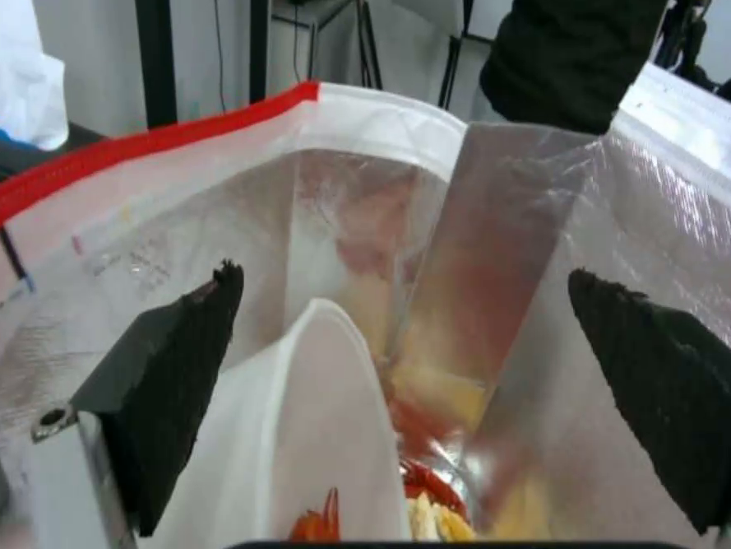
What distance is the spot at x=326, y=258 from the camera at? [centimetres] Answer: I'd estimate 27.0 centimetres.
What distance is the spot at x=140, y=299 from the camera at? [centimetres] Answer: I'd estimate 18.7 centimetres.
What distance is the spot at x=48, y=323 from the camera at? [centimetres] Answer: I'd estimate 15.6 centimetres.
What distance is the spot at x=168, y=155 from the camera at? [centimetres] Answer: I'd estimate 18.2 centimetres.
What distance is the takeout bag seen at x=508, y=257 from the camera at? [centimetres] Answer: I'd estimate 27.7 centimetres.
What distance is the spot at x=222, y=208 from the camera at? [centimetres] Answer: I'd estimate 20.9 centimetres.
